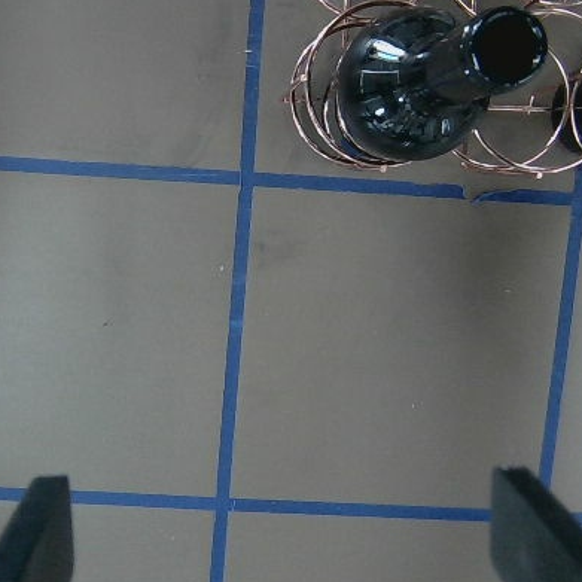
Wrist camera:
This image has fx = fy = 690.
Say whether the arm needs to shift left or right to align with the bottle at (419, 76). -> right
In the wrist cam view, is the bottle at (419, 76) up or down from where the gripper points, and by how much (centimetres)? -> up 11.0 cm
The bottle at (419, 76) — how far ahead of the fingertips along the approach axis (centimetres)? -> 13.0 cm
